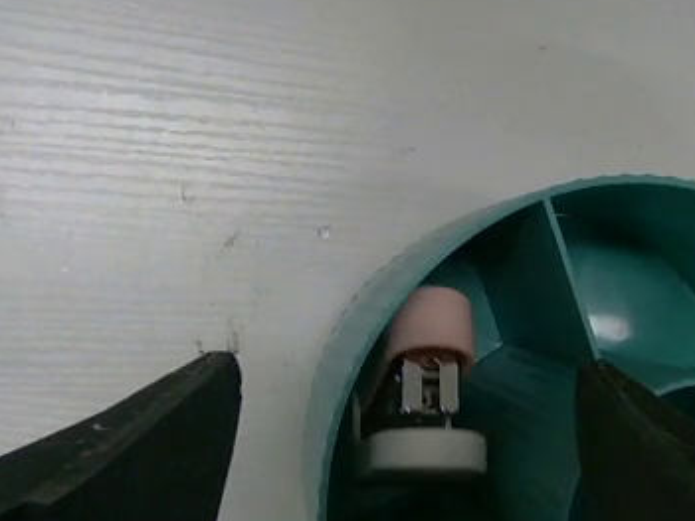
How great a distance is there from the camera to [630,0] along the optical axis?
0.27 m

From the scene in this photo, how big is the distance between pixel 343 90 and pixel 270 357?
90mm

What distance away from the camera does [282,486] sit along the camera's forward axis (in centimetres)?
25.2

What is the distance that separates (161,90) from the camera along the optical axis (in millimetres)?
250

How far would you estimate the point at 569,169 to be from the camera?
26.7 centimetres

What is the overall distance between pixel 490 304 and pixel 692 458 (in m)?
0.12

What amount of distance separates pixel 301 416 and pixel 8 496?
0.567 feet

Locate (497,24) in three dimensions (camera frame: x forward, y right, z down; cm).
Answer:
(26.4, 5.2, -8.1)

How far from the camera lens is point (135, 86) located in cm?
24.9

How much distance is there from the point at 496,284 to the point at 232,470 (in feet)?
0.35

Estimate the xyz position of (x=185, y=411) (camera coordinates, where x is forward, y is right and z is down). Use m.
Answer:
(0.123, -0.025, 0.023)

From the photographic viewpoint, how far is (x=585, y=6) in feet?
0.88

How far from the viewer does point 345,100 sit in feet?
0.84

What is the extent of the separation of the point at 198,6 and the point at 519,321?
0.469ft

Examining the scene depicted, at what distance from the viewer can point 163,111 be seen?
0.25 meters

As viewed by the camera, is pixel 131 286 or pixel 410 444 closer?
pixel 410 444

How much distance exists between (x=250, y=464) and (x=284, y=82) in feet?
0.40

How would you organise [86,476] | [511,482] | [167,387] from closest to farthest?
[86,476]
[167,387]
[511,482]

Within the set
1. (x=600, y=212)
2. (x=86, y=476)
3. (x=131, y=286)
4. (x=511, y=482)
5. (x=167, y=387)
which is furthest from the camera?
(x=131, y=286)

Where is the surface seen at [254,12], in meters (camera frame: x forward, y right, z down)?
(0.254, -0.029, -0.079)

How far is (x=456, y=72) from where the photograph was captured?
0.860 feet

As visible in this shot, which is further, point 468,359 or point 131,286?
point 131,286

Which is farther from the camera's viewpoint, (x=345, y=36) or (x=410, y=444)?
(x=345, y=36)
